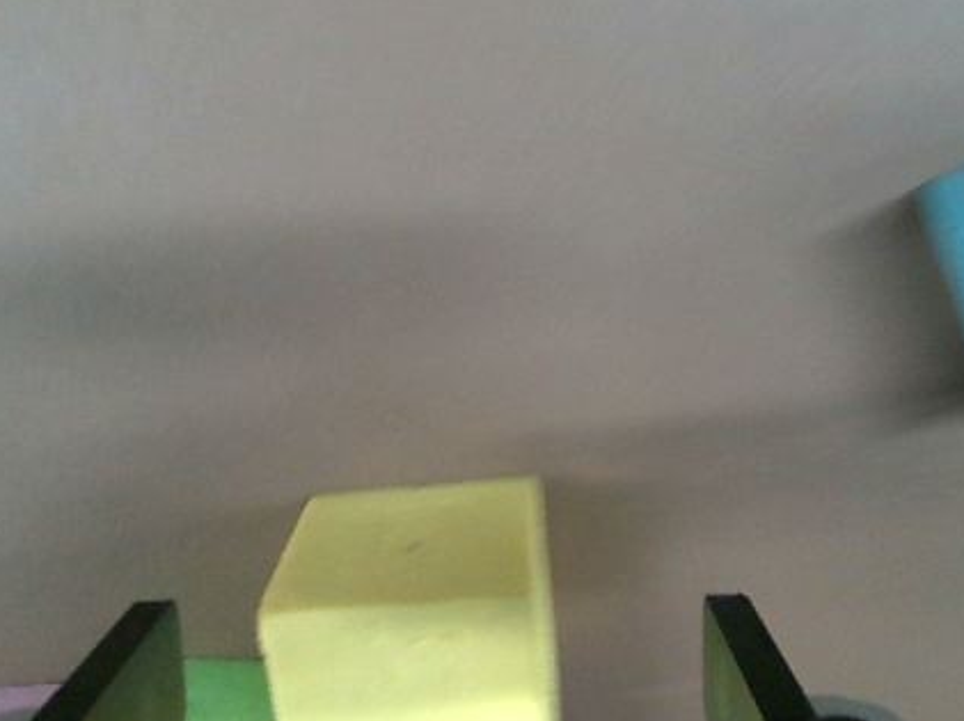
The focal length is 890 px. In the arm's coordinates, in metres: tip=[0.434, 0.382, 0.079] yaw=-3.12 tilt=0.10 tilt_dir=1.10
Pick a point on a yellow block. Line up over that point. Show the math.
Yellow block: pixel (404, 623)
Where the gripper would land: (476, 441)
Error right in the picture ~ -0.010 m
Error up in the picture ~ -0.015 m
Picture right, in the arm's axes = (cos(yaw), sin(yaw)) = (cos(-3.12), sin(-3.12)) = (-1.000, -0.022)
Picture up, in the arm's axes = (-sin(yaw), cos(yaw)) = (0.022, -1.000)
Move = error right * picture right + error up * picture up = -0.010 * (-1.000, -0.022) + (-0.015) * (0.022, -1.000) = (0.010, 0.015) m
Goal = tip + move = (0.434, 0.382) + (0.010, 0.015) = (0.444, 0.397) m
Length of the move = sqrt(0.010**2 + 0.015**2) = 0.018 m
Lined up before the move (within 0.02 m)? 0.018 < 0.02, so yes
